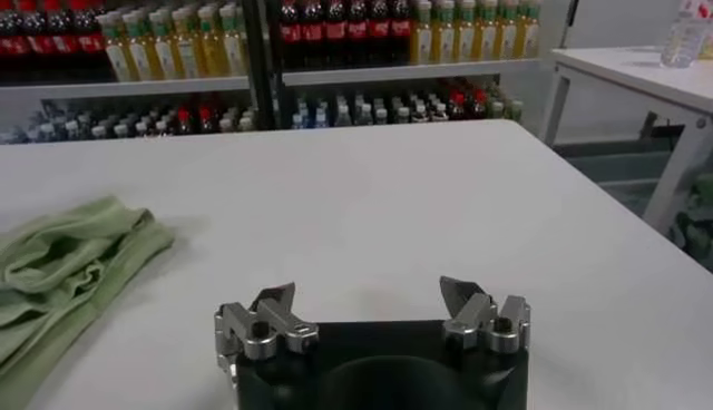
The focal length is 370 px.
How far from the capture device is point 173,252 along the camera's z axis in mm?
343

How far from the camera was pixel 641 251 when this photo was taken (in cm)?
33.0

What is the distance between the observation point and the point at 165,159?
0.514 metres

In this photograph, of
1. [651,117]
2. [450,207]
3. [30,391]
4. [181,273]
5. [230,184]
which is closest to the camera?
[30,391]

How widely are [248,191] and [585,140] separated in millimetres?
2348

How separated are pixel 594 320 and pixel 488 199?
17.1 cm

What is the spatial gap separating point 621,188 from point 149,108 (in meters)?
1.818

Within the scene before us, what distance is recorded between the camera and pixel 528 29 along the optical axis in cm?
122.4

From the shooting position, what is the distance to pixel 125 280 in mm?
307

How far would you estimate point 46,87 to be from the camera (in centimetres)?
115.3

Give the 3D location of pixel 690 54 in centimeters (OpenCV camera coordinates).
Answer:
(78.7, -37.1, 87.7)

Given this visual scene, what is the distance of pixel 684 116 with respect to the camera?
2.418 feet

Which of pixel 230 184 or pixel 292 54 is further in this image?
pixel 292 54

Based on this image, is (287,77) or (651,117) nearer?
(287,77)

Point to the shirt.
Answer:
[56,267]

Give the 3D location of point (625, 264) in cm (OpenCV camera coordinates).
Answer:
(22.9, 4.8, 31.6)

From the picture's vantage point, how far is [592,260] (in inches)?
12.65

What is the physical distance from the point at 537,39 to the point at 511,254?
3.927ft
